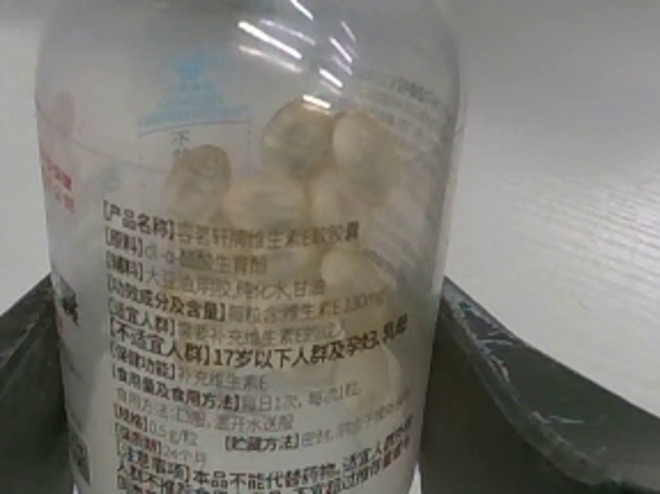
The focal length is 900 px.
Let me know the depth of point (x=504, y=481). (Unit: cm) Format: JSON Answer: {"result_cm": 8.6}
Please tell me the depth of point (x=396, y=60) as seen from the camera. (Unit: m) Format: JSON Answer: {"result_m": 0.097}
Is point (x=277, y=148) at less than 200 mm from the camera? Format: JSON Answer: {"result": true}
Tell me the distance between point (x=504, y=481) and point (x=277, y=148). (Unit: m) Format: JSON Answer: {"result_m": 0.039}
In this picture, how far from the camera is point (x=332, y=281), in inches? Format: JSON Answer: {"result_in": 3.9}
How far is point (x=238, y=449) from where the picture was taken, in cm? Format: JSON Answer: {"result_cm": 10.6}
